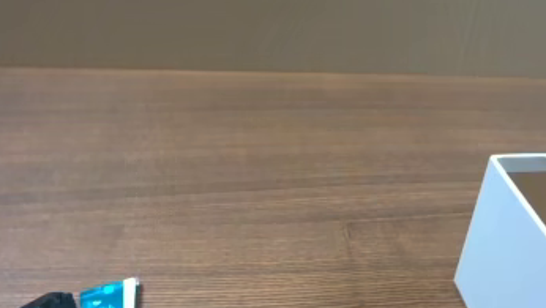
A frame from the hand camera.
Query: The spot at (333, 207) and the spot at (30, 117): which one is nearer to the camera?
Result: Closer: the spot at (333, 207)
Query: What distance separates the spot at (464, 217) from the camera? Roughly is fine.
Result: Close to 395 mm.
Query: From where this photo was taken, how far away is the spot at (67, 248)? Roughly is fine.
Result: Estimated at 361 mm.
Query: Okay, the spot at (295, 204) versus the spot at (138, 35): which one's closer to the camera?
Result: Pretty sure it's the spot at (295, 204).
